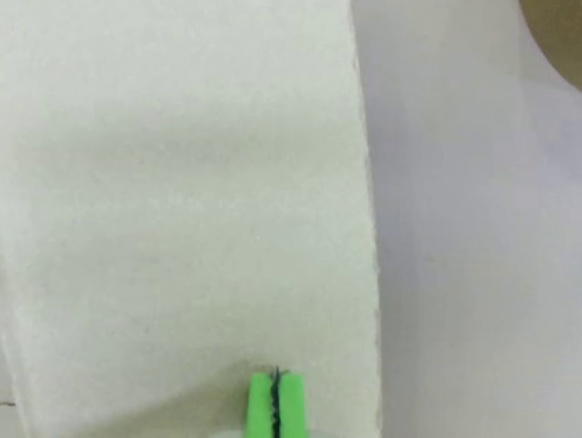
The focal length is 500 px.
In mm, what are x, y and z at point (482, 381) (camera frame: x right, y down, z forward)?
(105, 85, 245)

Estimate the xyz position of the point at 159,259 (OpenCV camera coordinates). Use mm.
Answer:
(-35, 10, 128)

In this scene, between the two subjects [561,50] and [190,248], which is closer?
[190,248]

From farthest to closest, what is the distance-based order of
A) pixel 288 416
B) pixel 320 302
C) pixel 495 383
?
pixel 495 383
pixel 320 302
pixel 288 416

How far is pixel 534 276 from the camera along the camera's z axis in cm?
24.5

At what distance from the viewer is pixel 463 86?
0.23 m

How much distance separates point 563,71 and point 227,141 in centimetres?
20.8

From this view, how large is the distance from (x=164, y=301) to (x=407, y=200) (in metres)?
0.14

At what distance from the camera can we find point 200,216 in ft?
0.42

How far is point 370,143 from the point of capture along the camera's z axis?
228 mm

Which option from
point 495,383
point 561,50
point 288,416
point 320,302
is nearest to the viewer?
point 288,416

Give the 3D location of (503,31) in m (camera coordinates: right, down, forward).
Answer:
(0.113, -0.100, 0.234)

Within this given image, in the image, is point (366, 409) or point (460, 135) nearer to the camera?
point (366, 409)

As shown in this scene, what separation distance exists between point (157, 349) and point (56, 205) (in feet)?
0.16

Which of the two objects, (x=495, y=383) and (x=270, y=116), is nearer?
(x=270, y=116)

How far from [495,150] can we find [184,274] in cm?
17.8

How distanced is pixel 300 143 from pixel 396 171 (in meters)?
0.11

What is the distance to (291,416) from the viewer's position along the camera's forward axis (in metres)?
0.11

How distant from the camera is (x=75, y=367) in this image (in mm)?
127

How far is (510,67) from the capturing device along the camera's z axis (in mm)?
236

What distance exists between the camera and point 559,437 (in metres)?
0.26

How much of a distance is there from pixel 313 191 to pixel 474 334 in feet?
0.52

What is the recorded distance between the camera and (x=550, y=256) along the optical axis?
0.25 metres
